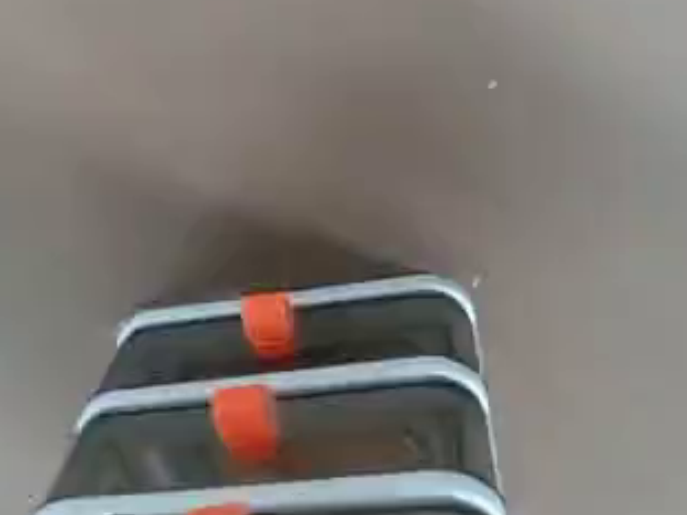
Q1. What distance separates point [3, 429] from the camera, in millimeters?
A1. Approx. 343 millimetres.

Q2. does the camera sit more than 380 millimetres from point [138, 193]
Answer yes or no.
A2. No.

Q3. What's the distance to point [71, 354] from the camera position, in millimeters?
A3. Approx. 323 millimetres.

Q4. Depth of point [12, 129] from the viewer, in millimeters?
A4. Approx. 279 millimetres.

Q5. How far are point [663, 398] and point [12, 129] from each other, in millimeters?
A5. Approx. 247 millimetres.

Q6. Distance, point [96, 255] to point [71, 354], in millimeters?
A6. Approx. 48 millimetres.

